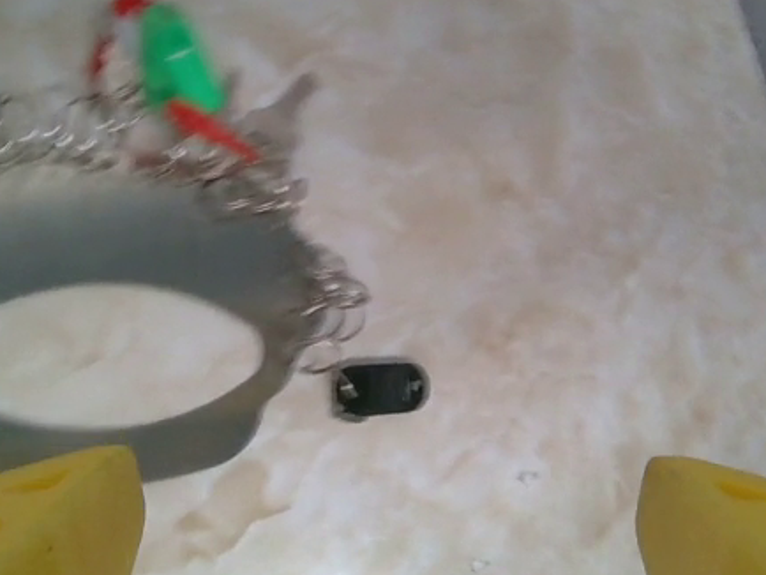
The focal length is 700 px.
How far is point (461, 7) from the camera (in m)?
0.397
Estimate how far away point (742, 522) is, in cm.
7.1
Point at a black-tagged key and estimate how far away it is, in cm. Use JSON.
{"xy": [371, 387], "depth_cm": 30.5}
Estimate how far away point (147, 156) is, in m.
0.269
